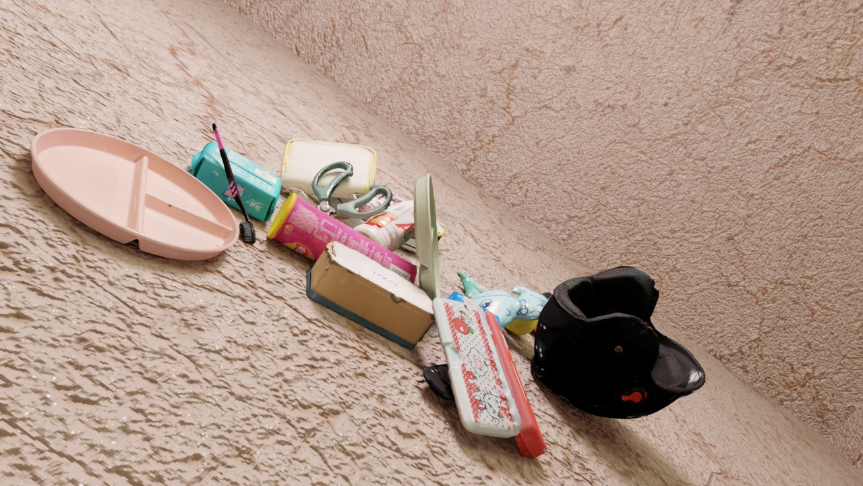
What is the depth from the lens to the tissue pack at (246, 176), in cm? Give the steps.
Opposite edges: (192, 157), (276, 204)
True span across the line of sight ≈ 13.9 cm
Span in pixels = √((276 − 192)² + (204 − 157)²) = 96 px
Focal length ≈ 620 px
Depth = focal length × true span / span in pixels = 620 × 13.9 / 96 = 89.8 cm
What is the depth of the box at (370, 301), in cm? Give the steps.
Opposite edges: (314, 263), (432, 324)
True span across the line of sight ≈ 17.7 cm
Span in pixels = √((432 − 314)² + (324 − 263)²) = 133 px
Depth = focal length × true span / span in pixels = 620 × 17.7 / 133 = 82.5 cm
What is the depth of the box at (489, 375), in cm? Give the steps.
Opposite edges: (461, 295), (524, 456)
True span across the line of sight ≈ 21.9 cm
Span in pixels = √((524 − 461)² + (456 − 295)²) = 173 px
Depth = focal length × true span / span in pixels = 620 × 21.9 / 173 = 78.5 cm
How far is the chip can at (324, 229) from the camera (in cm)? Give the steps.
Opposite edges: (282, 203), (414, 282)
True span across the line of sight ≈ 22.0 cm
Span in pixels = √((414 − 282)² + (282 − 203)²) = 154 px
Depth = focal length × true span / span in pixels = 620 × 22.0 / 154 = 88.6 cm
